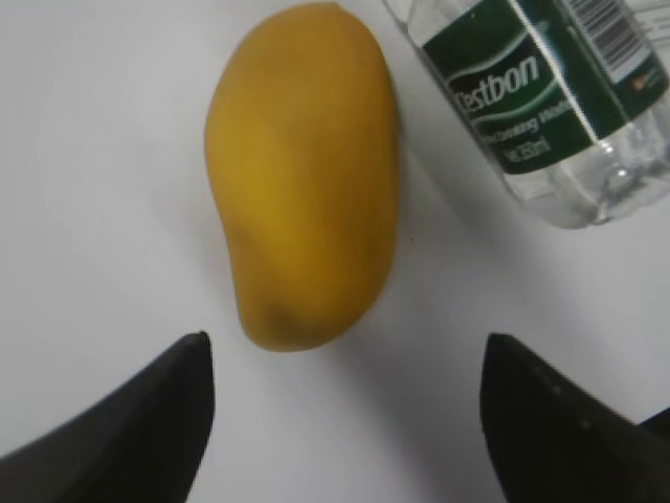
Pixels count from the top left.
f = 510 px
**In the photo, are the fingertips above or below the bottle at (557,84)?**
below

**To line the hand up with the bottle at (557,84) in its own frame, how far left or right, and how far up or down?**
6.1 cm right / 6.2 cm up

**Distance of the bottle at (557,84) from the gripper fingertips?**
10.3 cm

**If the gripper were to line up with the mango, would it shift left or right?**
left

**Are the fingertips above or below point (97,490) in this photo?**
above

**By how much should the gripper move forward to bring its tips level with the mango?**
5.3 cm

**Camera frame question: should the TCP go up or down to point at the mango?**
up

